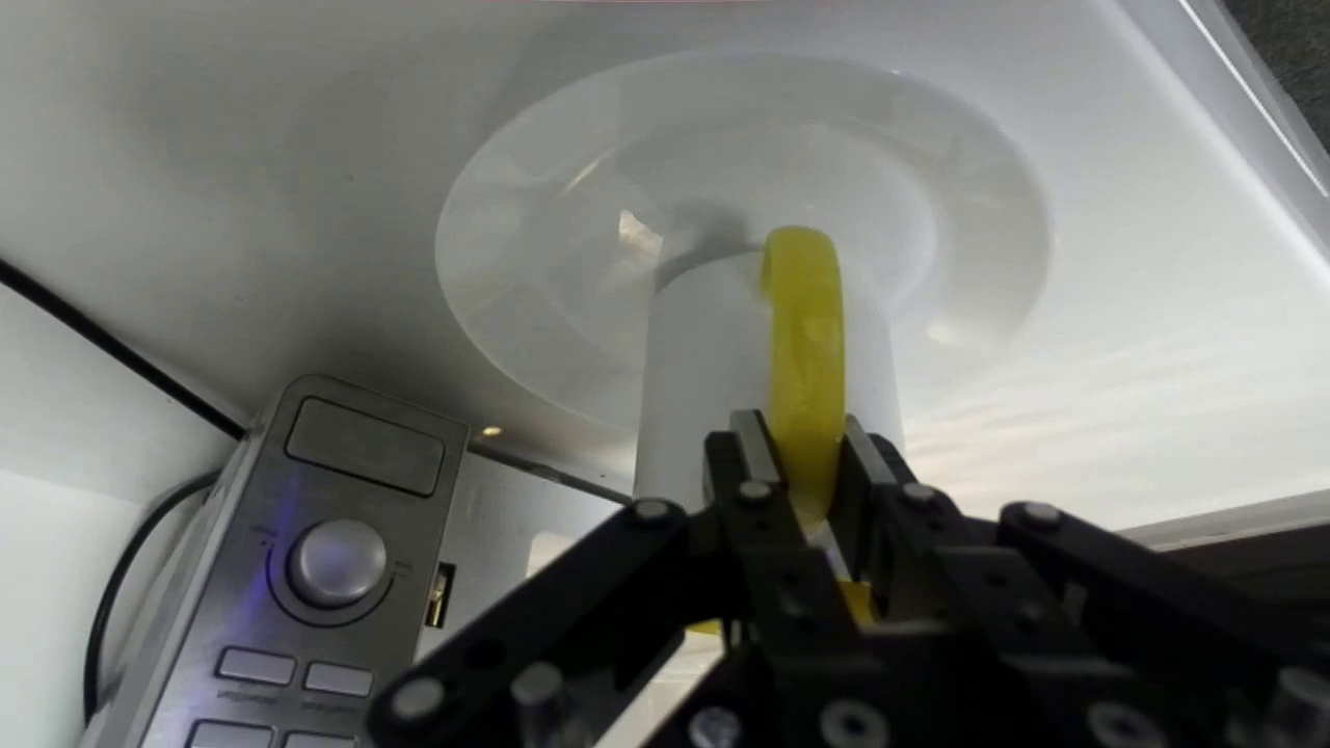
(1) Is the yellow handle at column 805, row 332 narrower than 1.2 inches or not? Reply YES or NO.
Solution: YES
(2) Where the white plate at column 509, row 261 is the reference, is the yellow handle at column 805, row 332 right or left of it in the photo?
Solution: right
